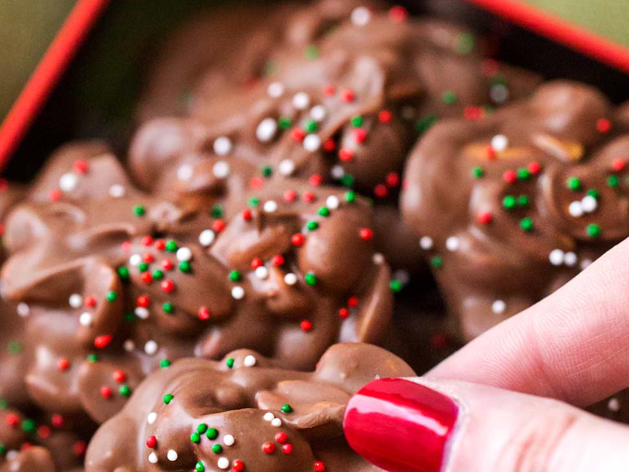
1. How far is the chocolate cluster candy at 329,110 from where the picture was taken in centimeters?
about 31.2cm
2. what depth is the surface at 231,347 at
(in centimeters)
about 29.4cm
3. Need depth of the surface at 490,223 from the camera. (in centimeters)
about 29.9cm
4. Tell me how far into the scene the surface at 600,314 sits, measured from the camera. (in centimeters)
about 28.6cm
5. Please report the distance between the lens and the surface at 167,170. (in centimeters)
about 32.1cm
